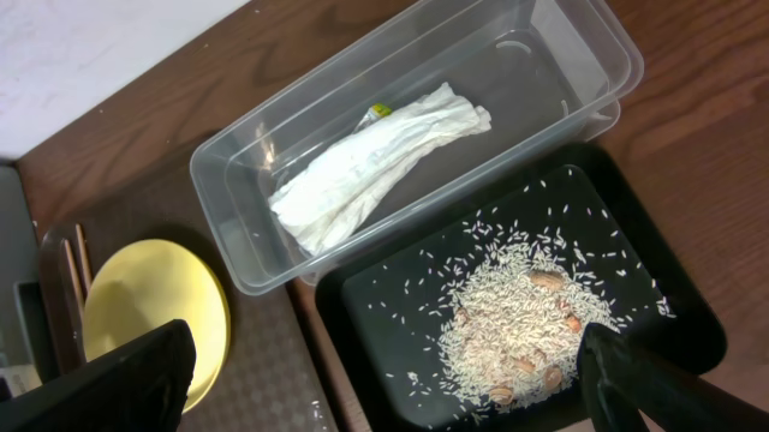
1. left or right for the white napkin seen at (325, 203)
It's left for the white napkin seen at (325, 203).
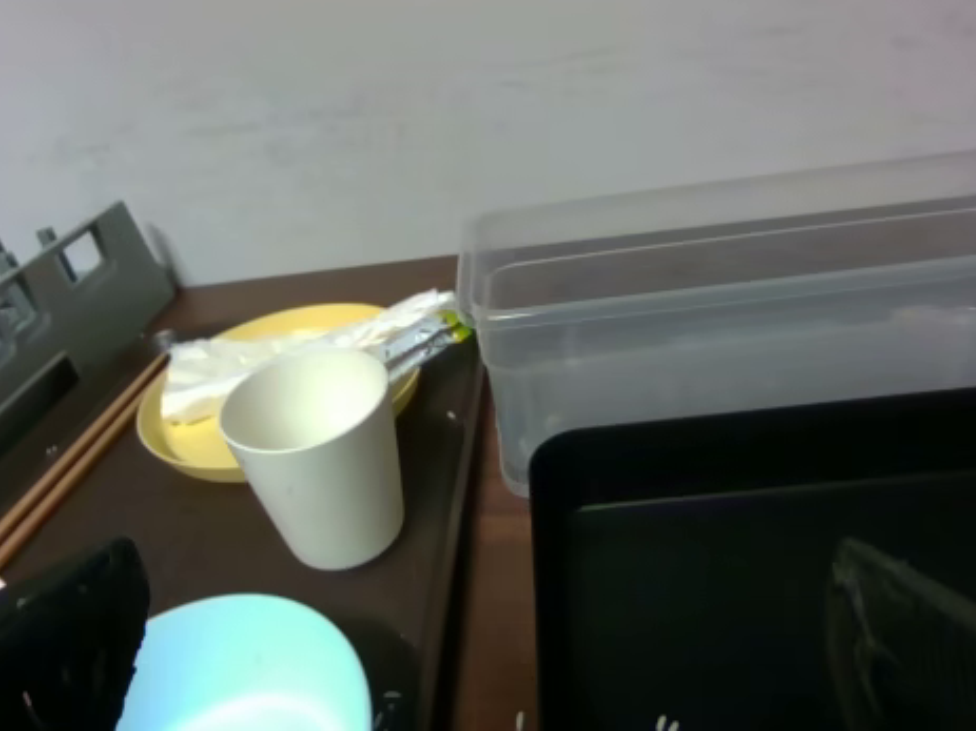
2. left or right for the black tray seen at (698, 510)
It's right for the black tray seen at (698, 510).
